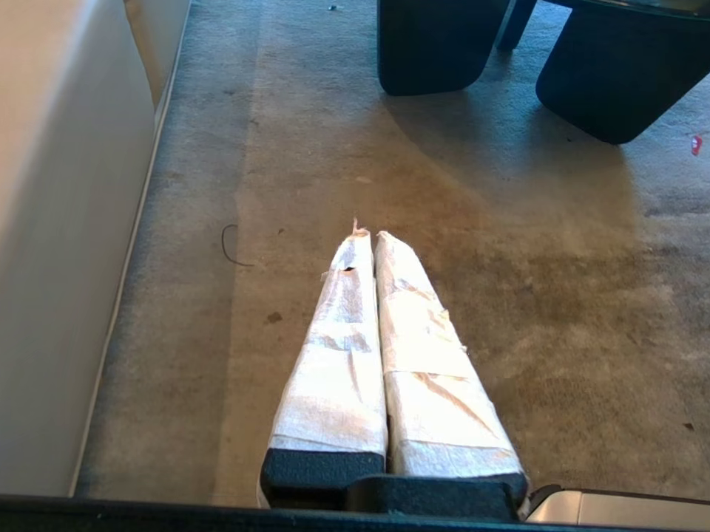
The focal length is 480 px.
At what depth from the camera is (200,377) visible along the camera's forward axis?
2.327 ft

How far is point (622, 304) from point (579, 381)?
0.603 feet

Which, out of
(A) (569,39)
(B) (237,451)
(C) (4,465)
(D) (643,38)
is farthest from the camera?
(A) (569,39)

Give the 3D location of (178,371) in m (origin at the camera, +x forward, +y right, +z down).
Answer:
(0.711, -0.271, 0.162)

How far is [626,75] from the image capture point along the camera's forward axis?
0.977 meters

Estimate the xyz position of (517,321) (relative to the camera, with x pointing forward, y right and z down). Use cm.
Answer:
(82.5, 27.3, 9.6)

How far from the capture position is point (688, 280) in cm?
91.0

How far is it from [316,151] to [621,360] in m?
0.674

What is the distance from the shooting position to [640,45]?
93.0 cm

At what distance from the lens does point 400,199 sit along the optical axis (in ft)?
3.083

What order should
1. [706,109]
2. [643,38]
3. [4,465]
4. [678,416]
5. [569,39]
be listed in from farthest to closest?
1. [706,109]
2. [569,39]
3. [643,38]
4. [678,416]
5. [4,465]

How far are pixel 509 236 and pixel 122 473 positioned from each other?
755mm

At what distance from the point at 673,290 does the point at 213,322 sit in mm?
818

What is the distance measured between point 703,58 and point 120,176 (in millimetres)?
987

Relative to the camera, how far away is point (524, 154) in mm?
1043

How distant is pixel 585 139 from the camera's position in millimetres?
1089

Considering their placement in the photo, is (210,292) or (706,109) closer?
(210,292)

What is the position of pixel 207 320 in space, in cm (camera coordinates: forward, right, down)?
(76.1, -24.1, 8.9)

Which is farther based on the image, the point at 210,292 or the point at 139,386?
the point at 210,292

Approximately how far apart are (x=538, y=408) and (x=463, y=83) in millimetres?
738

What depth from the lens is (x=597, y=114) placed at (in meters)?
1.065

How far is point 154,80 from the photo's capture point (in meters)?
0.726

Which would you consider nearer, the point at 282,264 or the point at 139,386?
the point at 139,386
